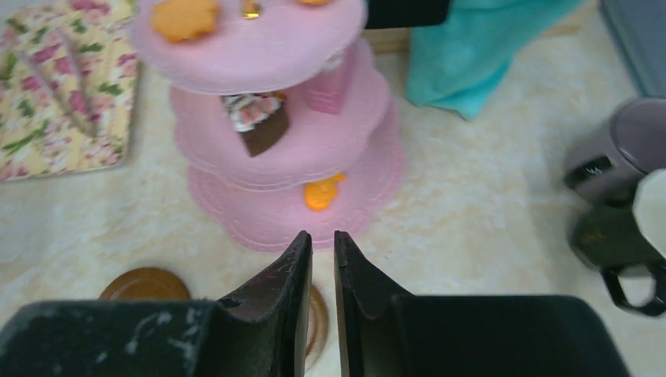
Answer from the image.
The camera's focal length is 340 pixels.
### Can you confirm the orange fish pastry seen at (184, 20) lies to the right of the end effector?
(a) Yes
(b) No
b

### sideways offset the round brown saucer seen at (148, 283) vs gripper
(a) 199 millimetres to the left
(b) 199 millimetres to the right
a

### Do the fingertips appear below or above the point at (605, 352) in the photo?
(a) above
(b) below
a

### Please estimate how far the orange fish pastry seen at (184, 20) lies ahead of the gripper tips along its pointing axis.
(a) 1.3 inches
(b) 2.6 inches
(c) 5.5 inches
c

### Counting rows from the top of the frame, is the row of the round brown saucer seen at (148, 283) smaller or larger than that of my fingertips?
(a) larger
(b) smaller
a

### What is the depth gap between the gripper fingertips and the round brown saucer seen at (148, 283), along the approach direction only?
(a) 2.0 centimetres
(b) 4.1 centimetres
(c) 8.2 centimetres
c

